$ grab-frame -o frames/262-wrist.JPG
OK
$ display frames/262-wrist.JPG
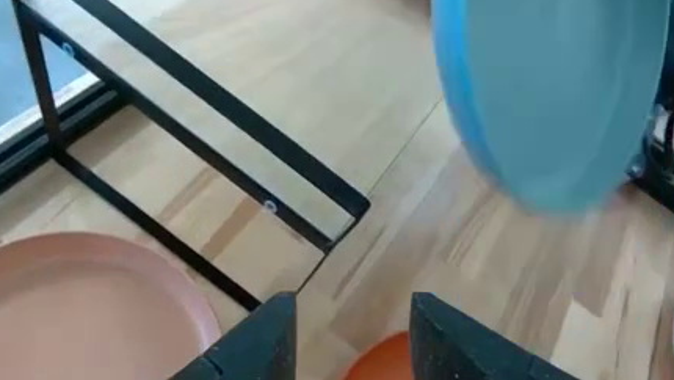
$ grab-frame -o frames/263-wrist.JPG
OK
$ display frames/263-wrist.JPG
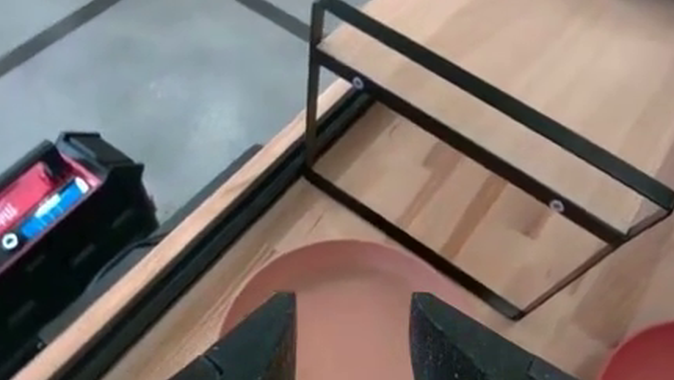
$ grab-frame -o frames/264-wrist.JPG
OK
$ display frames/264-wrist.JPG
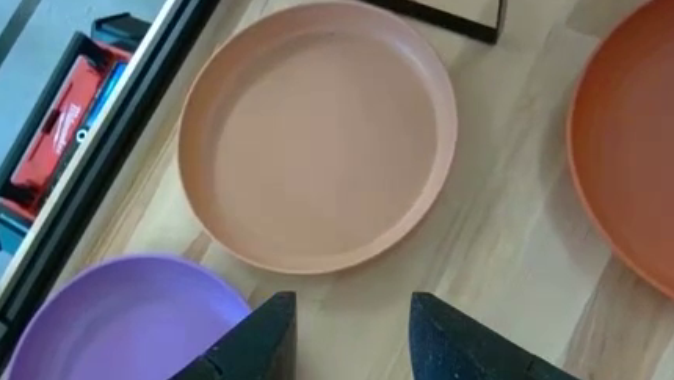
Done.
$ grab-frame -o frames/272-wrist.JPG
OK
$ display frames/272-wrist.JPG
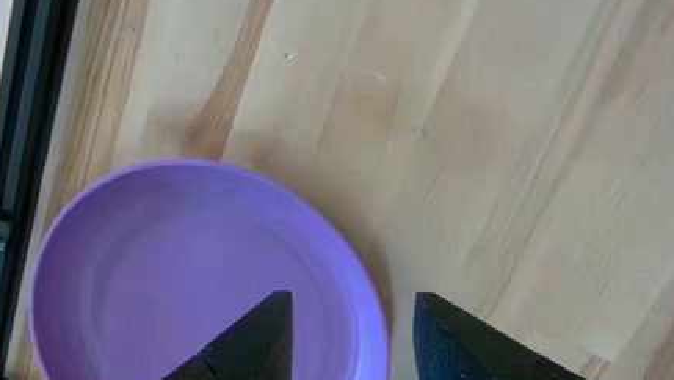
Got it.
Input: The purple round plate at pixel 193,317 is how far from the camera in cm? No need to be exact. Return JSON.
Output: {"estimate_cm": 28}
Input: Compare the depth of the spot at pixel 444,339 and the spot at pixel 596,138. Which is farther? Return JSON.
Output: {"estimate": "spot at pixel 596,138"}
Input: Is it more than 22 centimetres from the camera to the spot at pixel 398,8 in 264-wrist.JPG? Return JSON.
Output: {"estimate": true}
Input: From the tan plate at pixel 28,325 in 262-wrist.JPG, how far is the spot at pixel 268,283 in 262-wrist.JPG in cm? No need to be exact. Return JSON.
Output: {"estimate_cm": 16}
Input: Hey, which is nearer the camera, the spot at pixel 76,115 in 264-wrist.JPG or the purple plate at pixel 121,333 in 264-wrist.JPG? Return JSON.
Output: {"estimate": "purple plate at pixel 121,333 in 264-wrist.JPG"}
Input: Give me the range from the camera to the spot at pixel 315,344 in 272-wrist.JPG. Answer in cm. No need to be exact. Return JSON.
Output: {"estimate_cm": 27}
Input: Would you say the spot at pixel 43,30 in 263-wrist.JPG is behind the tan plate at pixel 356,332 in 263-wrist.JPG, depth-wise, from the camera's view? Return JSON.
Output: {"estimate": true}
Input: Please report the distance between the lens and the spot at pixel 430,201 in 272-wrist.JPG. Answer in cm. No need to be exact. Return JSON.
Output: {"estimate_cm": 25}
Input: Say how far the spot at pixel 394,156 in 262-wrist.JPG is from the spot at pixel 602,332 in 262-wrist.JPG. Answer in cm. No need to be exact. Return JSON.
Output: {"estimate_cm": 31}
